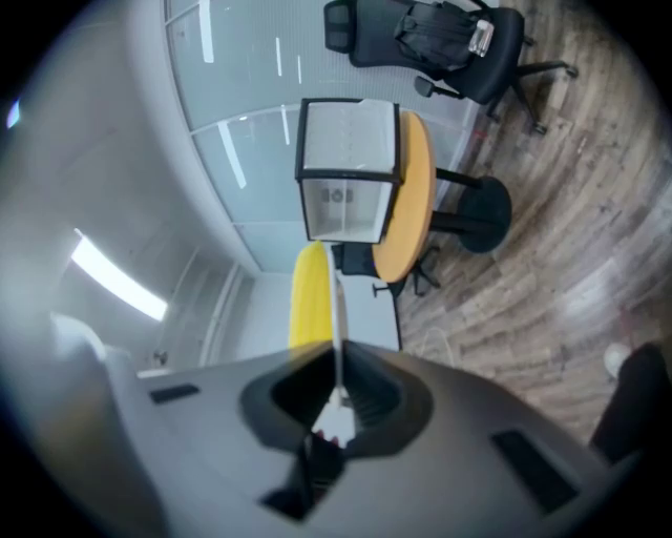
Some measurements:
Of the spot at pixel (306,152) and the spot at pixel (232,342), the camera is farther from the spot at pixel (232,342).
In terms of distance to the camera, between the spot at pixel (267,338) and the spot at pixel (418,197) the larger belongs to the spot at pixel (267,338).
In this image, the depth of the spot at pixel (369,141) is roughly 55 cm.
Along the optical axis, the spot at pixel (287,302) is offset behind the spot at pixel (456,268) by 130 cm.
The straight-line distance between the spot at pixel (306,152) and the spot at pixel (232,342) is 273 cm.
